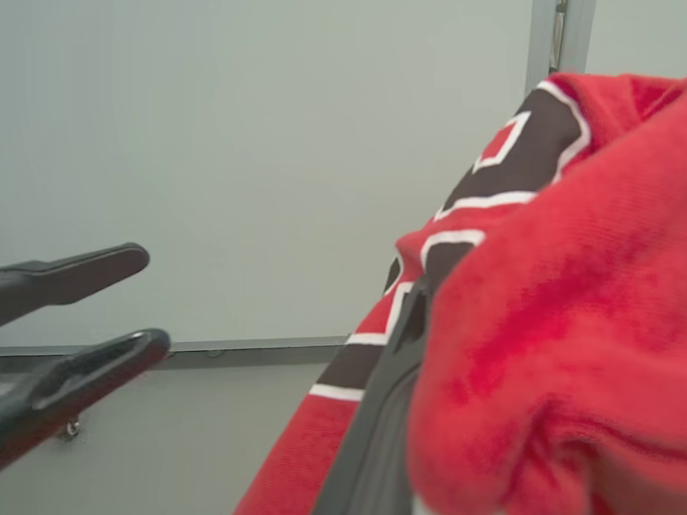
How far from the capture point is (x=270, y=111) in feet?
2.088

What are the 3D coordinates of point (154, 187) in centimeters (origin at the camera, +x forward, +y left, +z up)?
(71.1, 27.3, 10.3)

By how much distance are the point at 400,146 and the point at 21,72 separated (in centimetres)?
50.9

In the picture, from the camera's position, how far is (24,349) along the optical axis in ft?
2.924

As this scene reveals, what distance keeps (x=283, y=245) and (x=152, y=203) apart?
7.83 inches

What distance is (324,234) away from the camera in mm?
717

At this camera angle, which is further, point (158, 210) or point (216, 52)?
point (158, 210)

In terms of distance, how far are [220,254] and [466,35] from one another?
496mm

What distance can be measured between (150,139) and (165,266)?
0.679 ft

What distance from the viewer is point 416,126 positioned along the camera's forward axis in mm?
622

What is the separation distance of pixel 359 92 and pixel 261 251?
29.5 cm

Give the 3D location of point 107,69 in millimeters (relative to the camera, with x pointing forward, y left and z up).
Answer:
(636, 306, 248)

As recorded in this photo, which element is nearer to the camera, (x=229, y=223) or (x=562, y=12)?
(x=562, y=12)

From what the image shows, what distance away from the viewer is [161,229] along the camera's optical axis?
744mm

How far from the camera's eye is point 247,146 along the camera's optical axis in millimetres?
665

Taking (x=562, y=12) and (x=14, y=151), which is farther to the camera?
(x=14, y=151)

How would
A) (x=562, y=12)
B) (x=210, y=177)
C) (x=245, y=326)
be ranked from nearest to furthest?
1. (x=562, y=12)
2. (x=210, y=177)
3. (x=245, y=326)

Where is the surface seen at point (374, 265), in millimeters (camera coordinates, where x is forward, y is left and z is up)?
(734, -53, -14)

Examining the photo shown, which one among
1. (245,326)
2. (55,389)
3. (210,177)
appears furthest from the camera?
(245,326)

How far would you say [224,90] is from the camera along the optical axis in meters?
0.631

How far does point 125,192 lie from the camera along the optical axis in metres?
0.719

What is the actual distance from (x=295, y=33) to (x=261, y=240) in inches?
12.20

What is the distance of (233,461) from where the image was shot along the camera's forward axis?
0.705m
